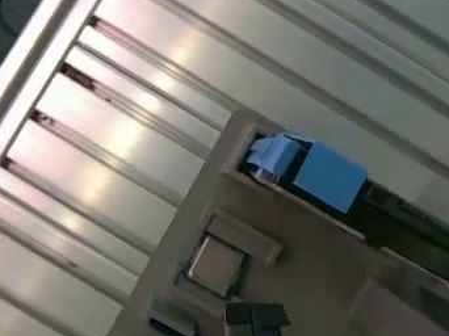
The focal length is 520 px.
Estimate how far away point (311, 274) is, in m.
0.369
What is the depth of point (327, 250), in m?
0.370
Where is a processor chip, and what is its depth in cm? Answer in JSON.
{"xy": [218, 263], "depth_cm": 35.9}
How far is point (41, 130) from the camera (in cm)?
37.6
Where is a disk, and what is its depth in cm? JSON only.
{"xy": [326, 177], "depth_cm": 22.0}
